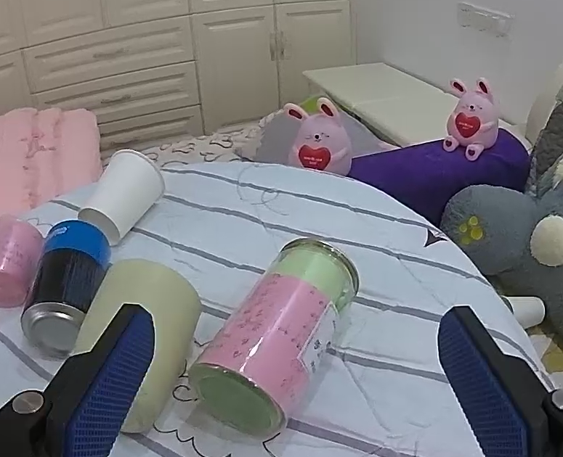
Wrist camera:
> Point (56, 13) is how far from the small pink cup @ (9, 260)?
5.6 feet
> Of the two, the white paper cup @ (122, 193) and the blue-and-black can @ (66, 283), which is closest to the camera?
the blue-and-black can
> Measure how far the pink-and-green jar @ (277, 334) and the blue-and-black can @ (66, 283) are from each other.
0.6 feet
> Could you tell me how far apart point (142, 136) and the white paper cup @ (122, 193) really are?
5.6 feet
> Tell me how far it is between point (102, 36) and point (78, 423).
6.6 feet
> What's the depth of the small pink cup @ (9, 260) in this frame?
1.2 feet
